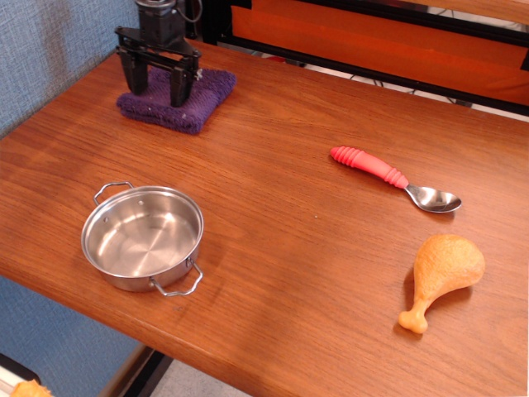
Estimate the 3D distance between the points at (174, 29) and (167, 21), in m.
0.019
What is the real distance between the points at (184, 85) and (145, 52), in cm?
5.9
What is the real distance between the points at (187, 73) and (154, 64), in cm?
4.2
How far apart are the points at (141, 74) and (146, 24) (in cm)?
7.6
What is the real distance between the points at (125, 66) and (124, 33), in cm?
3.5
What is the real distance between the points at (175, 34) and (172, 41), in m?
0.009
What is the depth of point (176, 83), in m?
0.534
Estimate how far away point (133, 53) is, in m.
0.541
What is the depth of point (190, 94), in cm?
56.7
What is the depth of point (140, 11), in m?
0.500
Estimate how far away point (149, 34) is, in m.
0.513
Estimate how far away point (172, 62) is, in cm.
53.3
